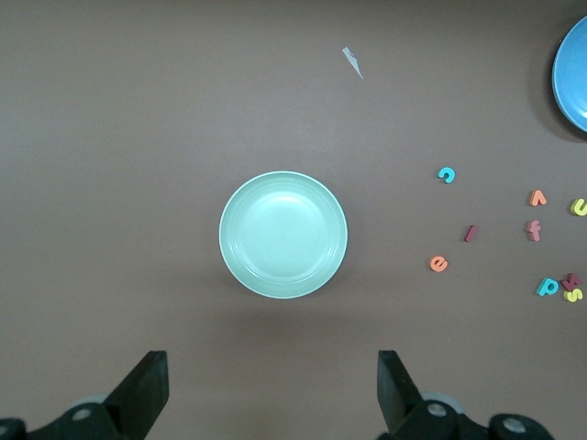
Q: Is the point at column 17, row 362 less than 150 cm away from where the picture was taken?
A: yep
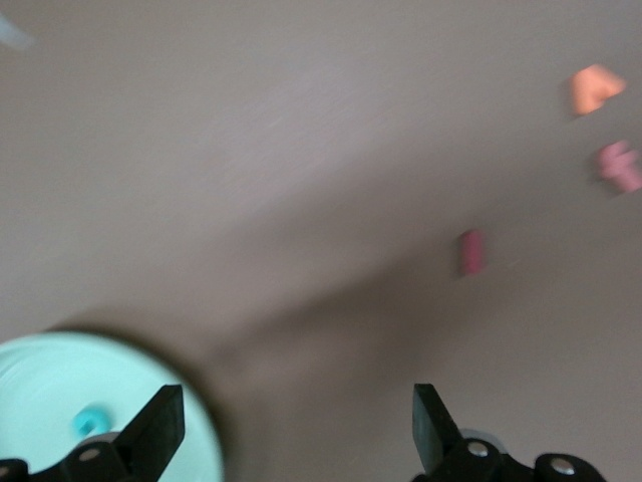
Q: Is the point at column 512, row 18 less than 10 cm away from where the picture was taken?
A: nope
